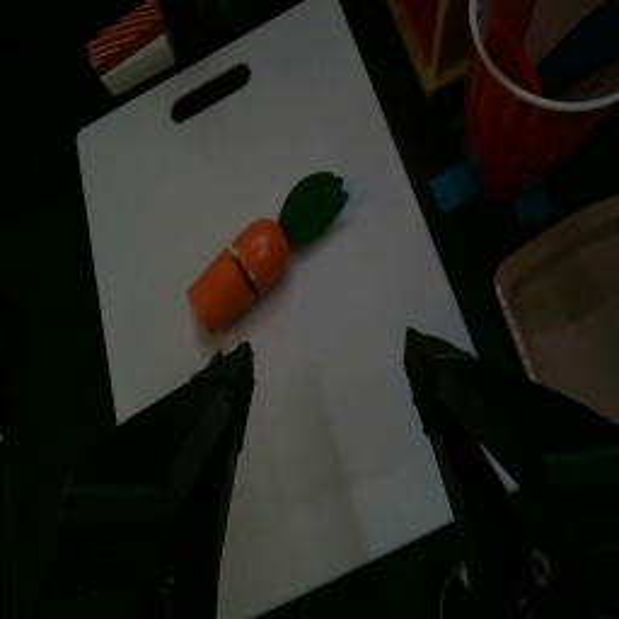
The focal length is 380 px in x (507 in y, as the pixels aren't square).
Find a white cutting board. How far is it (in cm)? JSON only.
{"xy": [172, 218], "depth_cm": 32.4}
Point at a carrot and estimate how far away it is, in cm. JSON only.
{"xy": [255, 262], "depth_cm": 26.7}
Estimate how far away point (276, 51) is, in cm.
34.9
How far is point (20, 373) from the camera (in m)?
0.312
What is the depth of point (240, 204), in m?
0.317
